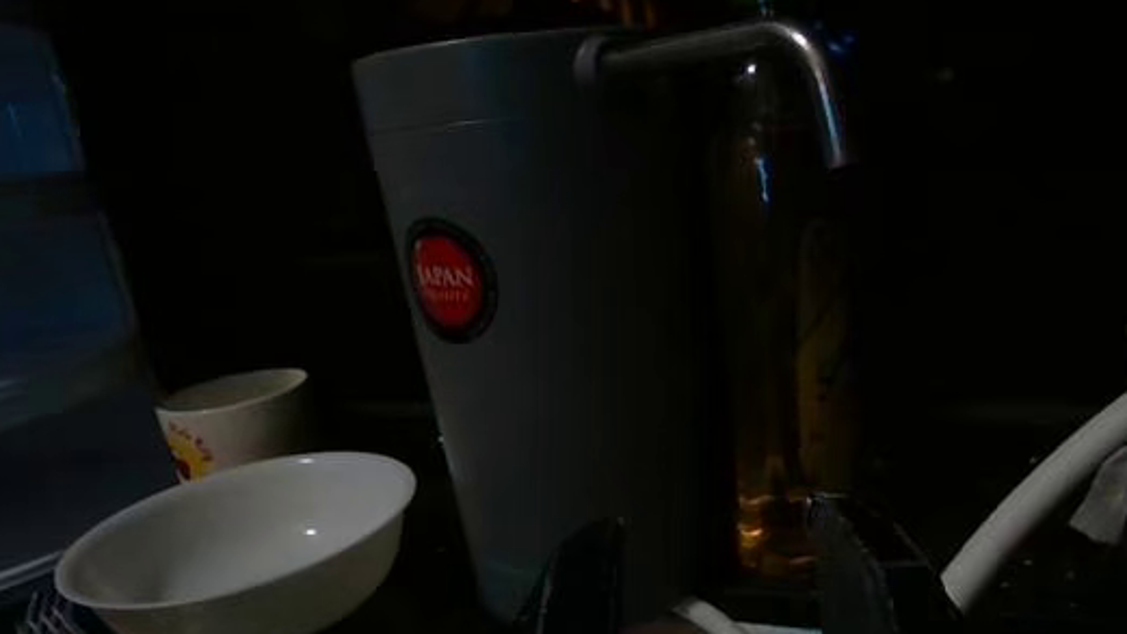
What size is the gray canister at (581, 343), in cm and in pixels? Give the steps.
Real size ≈ 23.8 cm
Endpoints: (505, 36), (649, 616)
Size in pixels = √((649 − 505)² + (616 − 36)²) = 598 px
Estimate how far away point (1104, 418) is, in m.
0.242
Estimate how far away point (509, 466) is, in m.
0.357
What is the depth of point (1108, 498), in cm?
34.6
